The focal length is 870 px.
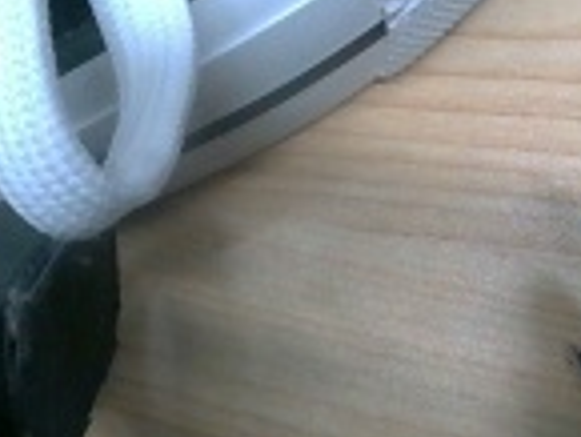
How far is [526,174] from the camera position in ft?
0.487

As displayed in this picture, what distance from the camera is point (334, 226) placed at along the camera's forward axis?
0.147 meters

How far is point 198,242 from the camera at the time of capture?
0.146 m

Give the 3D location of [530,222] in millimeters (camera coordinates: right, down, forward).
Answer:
(40, 1, 145)

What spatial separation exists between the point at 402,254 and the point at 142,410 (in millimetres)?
49

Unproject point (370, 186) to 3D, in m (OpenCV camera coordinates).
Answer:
(0.014, -0.006, 0.149)

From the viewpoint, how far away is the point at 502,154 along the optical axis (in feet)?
0.492

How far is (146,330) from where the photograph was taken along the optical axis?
141 mm

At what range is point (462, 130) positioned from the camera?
5.99 inches

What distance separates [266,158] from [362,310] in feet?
0.105

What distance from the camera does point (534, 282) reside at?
0.465ft

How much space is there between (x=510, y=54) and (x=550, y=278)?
0.042 m

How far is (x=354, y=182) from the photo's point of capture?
14.9 cm

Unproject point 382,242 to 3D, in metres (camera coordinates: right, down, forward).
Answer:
(0.015, 0.004, 0.145)

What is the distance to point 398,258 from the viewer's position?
0.144 meters
